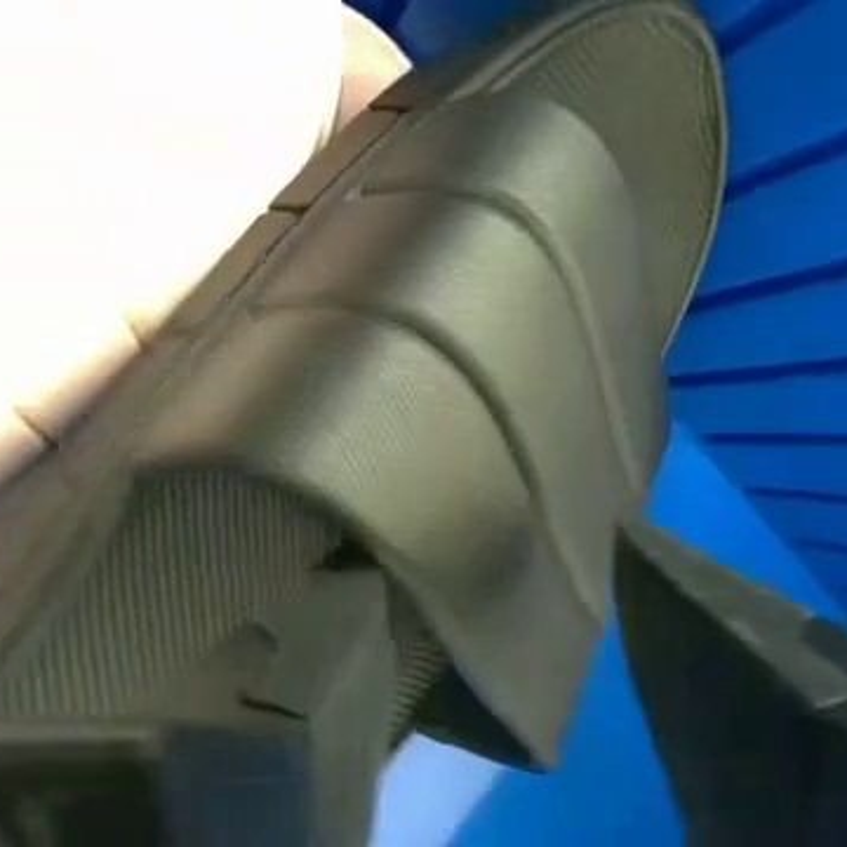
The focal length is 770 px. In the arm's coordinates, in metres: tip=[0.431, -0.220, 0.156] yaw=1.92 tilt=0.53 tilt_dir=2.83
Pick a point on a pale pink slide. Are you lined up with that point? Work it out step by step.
Pale pink slide: at (8, 212)
Spot straight below the gripper: (505, 543)
Offset right in the picture ≈ -0.076 m
Offset up in the picture ≈ 0.057 m
Picture right, in the arm's axes = (cos(yaw), sin(yaw)) = (cos(1.92), sin(1.92)) = (-0.342, 0.940)
Picture up, in the arm's axes = (-sin(yaw), cos(yaw)) = (-0.940, -0.342)
Move = offset right × picture right + offset up × picture up = -0.076 × (-0.342, 0.940) + 0.057 × (-0.940, -0.342) = (-0.028, -0.091) m
New position = tip + move = (0.431, -0.220) + (-0.028, -0.091) = (0.403, -0.311) m
Distance to move = √((-0.028)² + (-0.091)²) = 0.095 m
Lined up (within 0.02 m)? 0.095 ≥ 0.02, so no
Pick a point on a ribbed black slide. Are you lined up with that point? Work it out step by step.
Ribbed black slide: at (431, 448)
Spot straight below the gripper: (505, 543)
Offset right in the picture ≈ -0.014 m
Offset up in the picture ≈ 0.014 m
Picture right, in the arm's axes = (cos(yaw), sin(yaw)) = (cos(1.92), sin(1.92)) = (-0.342, 0.940)
Picture up, in the arm's axes = (-sin(yaw), cos(yaw)) = (-0.940, -0.342)
Move = offset right × picture right + offset up × picture up = -0.014 × (-0.342, 0.940) + 0.014 × (-0.940, -0.342) = (-0.008, -0.018) m
New position = tip + move = (0.431, -0.220) + (-0.008, -0.018) = (0.423, -0.238) m
Distance to move = √((-0.008)² + (-0.018)²) = 0.01970 m
Lined up (within 0.02 m)? 0.01970 < 0.02, so yes
